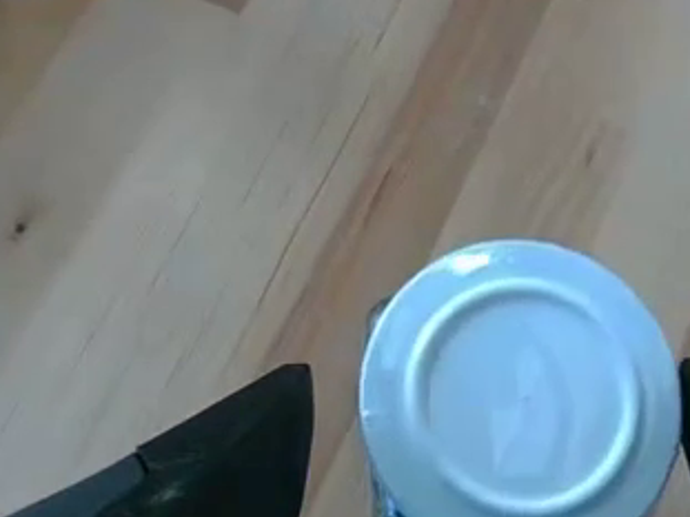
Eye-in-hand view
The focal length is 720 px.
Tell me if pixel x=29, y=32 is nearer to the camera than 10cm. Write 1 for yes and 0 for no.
0
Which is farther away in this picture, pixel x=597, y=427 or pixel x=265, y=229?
pixel x=265, y=229
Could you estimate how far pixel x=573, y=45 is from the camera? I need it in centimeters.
22.7cm
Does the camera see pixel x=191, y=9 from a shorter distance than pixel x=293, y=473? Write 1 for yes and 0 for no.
0
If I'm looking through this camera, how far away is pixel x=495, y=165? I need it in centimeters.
21.7cm
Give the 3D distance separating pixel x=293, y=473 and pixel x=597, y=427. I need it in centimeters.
4.1cm
